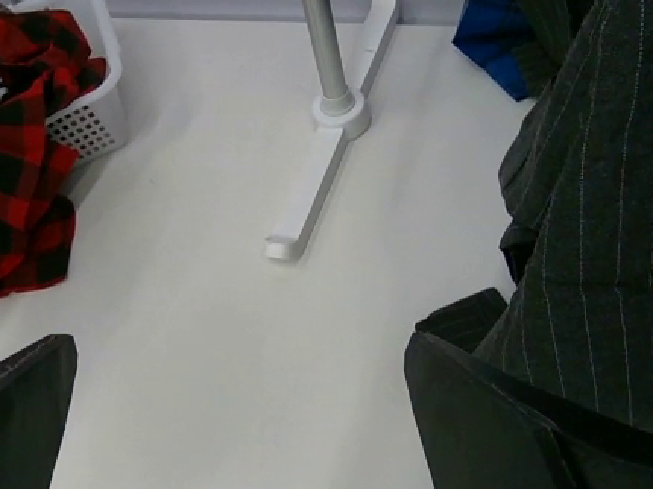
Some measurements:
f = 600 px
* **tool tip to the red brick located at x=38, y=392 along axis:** Not in frame.
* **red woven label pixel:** No red woven label in view.
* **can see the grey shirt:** Yes.
